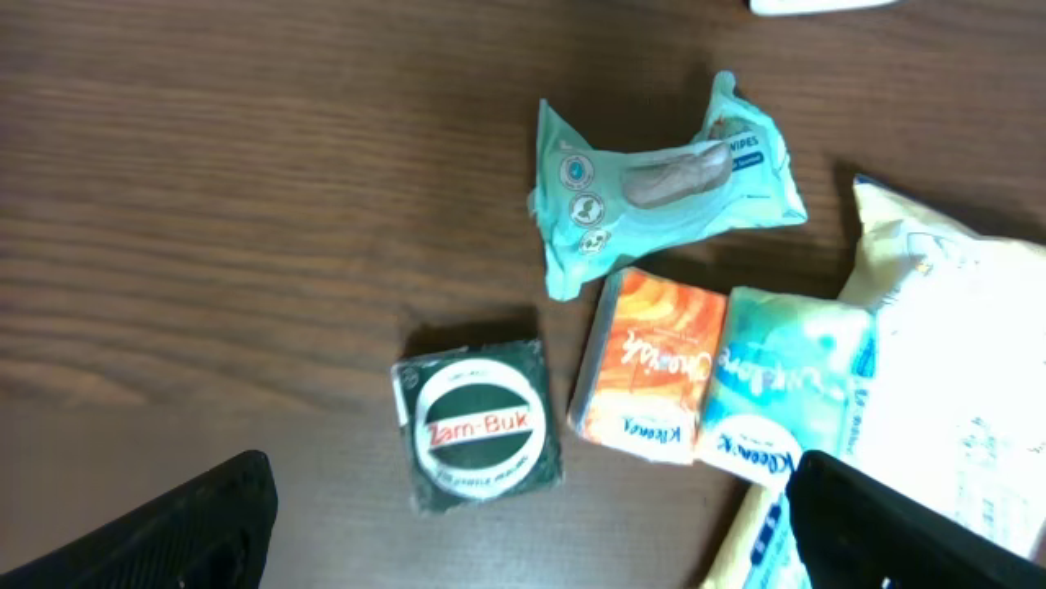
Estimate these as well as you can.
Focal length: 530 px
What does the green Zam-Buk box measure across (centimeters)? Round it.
approximately 6 cm
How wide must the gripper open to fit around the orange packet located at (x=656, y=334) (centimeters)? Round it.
approximately 5 cm
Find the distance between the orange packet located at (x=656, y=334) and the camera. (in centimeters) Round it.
approximately 22 cm
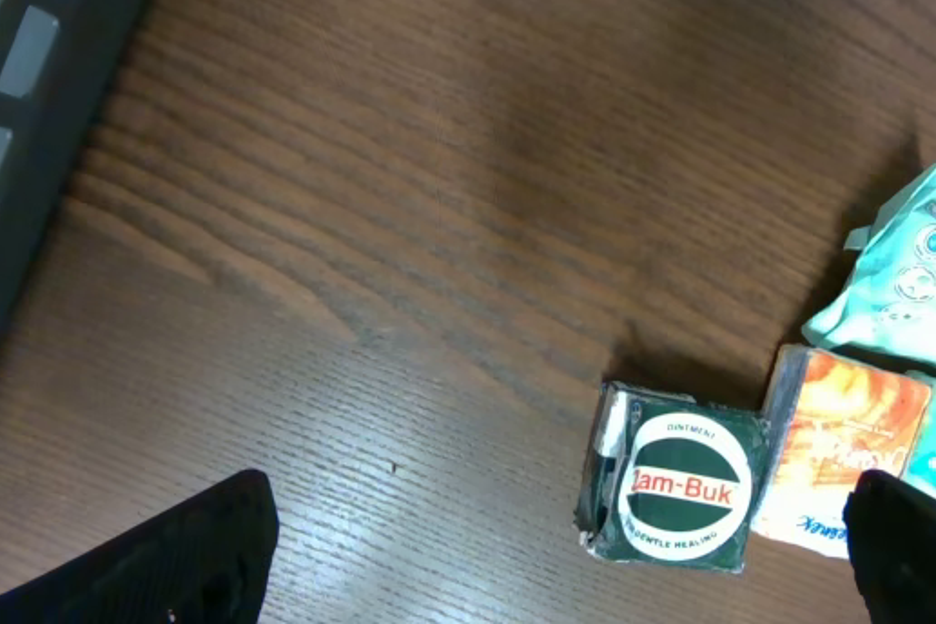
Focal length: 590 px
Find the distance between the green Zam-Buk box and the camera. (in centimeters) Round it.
approximately 21 cm
